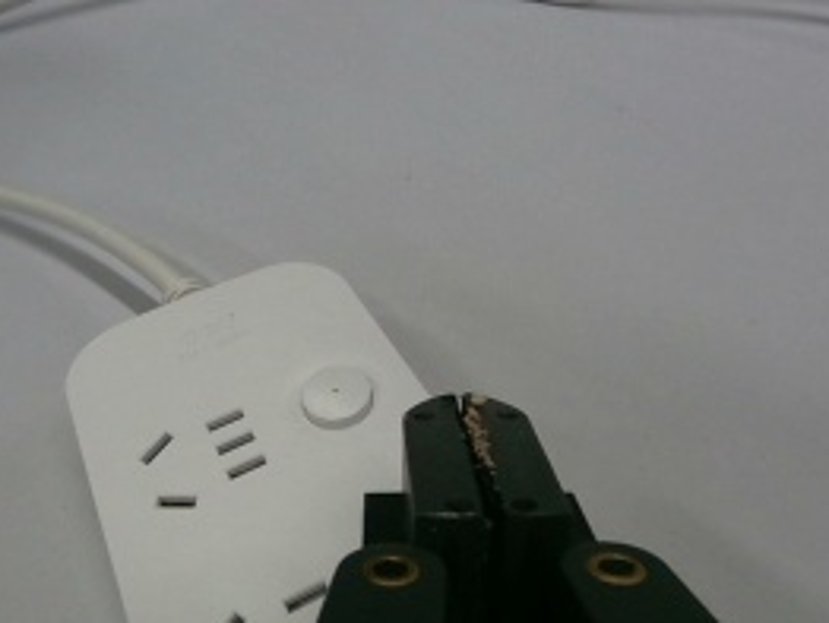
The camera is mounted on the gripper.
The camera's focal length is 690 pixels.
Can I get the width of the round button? Approximately 0.6in.
